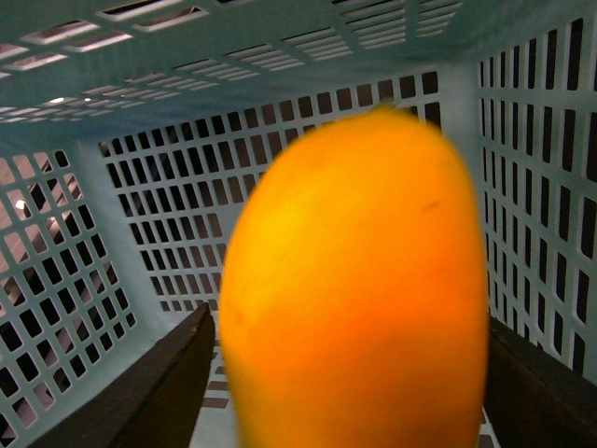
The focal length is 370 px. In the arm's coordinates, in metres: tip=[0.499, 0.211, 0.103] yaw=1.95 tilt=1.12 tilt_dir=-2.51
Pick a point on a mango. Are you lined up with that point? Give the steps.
Mango: pixel (354, 281)
Going straight down, the gripper lands at: (327, 311)
Gap right in the image: about 0.017 m
Gap up in the image: about -0.005 m (measured parallel to the ground, though from here the point appears above the landing spot)
Image right, in the arm's axes = (cos(yaw), sin(yaw)) = (cos(1.95), sin(1.95)) = (-0.370, 0.929)
Image up, in the arm's axes = (-sin(yaw), cos(yaw)) = (-0.929, -0.370)
Move = gap right * image right + gap up * image up = 0.017 * (-0.370, 0.929) + (-0.005) * (-0.929, -0.370) = (-0.002, 0.018) m
Goal = tip + move = (0.499, 0.211) + (-0.002, 0.018) = (0.497, 0.229) m
Distance to move = sqrt((-0.002)^2 + 0.018^2) = 0.018 m
Lined up (within 0.02 m)? 0.018 < 0.02, so yes
